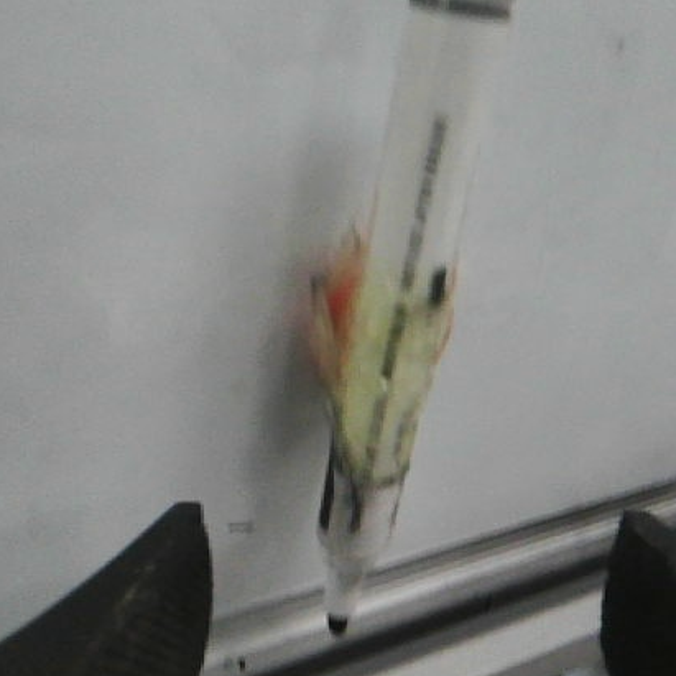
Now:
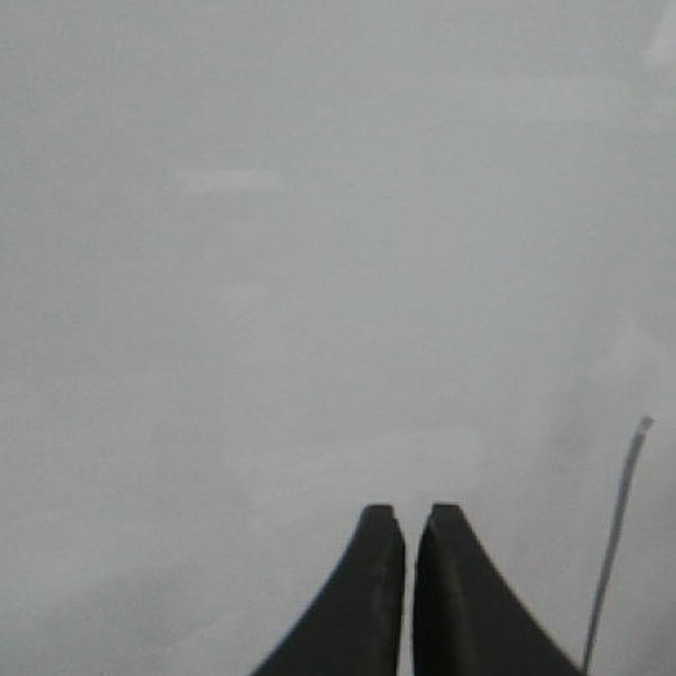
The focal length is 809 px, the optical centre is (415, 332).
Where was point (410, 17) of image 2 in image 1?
out of view
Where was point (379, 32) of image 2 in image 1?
out of view
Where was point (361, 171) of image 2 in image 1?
out of view
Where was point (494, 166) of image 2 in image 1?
out of view
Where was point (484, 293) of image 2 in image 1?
out of view
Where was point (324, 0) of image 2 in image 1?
out of view
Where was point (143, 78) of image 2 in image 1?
out of view
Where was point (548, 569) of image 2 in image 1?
out of view
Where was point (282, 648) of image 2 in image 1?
on the gripper
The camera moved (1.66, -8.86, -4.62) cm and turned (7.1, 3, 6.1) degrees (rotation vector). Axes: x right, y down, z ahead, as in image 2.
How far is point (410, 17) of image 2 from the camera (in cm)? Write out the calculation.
Same point in image 1: out of view, so can't triangulate
Depth ~ 15.2 cm
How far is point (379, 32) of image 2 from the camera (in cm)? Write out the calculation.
Same point in image 1: out of view, so can't triangulate
Depth ~ 14.9 cm
